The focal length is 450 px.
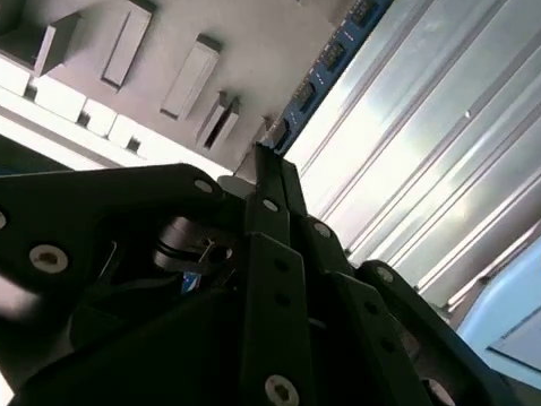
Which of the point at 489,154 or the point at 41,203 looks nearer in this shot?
the point at 41,203

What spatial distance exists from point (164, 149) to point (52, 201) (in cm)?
25.5

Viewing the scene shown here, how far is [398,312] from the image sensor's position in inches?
4.68

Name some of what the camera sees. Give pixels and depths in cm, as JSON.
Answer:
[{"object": "ram", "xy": [336, 51], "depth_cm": 16.8}]

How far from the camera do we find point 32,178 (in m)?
0.085

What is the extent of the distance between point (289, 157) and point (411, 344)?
0.238 metres

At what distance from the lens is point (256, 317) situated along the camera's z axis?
0.259 ft

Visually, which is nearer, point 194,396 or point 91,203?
point 194,396

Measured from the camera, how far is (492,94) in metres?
0.322

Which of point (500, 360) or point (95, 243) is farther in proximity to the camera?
point (500, 360)

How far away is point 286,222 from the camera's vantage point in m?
0.122

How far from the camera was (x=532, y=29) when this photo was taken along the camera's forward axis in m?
0.301

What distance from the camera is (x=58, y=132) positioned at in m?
0.322

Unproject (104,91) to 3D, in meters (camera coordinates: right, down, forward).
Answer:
(-0.114, -0.077, 0.300)

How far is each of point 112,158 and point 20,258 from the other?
0.281 m

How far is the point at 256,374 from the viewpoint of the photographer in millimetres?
68

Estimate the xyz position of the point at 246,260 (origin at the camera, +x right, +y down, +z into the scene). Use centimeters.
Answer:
(-0.5, 1.2, 9.5)

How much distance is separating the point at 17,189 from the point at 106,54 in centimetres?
22.5
